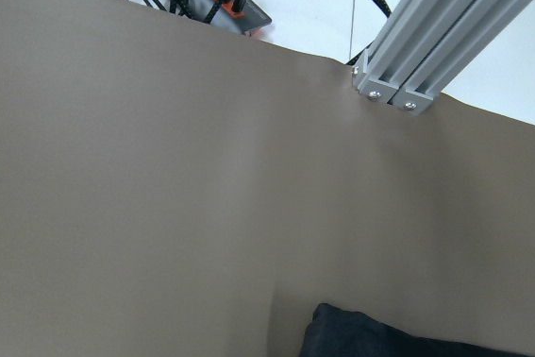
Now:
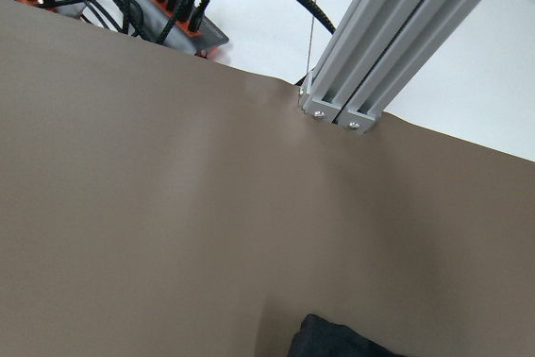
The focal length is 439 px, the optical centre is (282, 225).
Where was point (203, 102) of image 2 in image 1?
[255, 83]
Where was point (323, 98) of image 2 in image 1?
[380, 77]
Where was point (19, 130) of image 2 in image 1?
[72, 113]
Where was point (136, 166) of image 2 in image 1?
[190, 150]
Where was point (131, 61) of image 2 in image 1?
[181, 42]
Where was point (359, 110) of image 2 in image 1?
[416, 89]
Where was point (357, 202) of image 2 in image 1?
[415, 187]
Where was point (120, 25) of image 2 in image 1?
[164, 6]
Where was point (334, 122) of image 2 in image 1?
[389, 102]
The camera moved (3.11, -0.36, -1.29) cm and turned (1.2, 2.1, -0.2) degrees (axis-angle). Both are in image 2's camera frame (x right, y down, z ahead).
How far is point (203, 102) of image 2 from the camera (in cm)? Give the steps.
In image 1: (255, 83)
Lens distortion: small
With the camera's turn undone = (255, 83) rotated by (-1.2, -2.1, 0.2) degrees = (240, 93)
Parallax in x = 240 - 203 = 37 px
Pixels from centre = 240 - 282 = -42 px
Depth = (focal length * move right - pixels from centre * move ahead) / parallax = (439 * 3.11 - (-42) * (-1.29)) / 37 = (1365.29 - 54.18) / 37 = 1311.11 / 37 = 35.4 cm
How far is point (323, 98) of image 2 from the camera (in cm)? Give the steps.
In image 1: (380, 77)
Lens distortion: small
With the camera's turn undone = (380, 77) rotated by (-1.2, -2.1, 0.2) degrees = (363, 89)
Parallax in x = 363 - 323 = 40 px
Pixels from centre = 363 - 282 = 81 px
Depth = (focal length * move right - pixels from centre * move ahead) / parallax = (439 * 3.11 - 81 * (-1.29)) / 40 = (1365.29 - (-104.49)) / 40 = 1469.78 / 40 = 36.7 cm
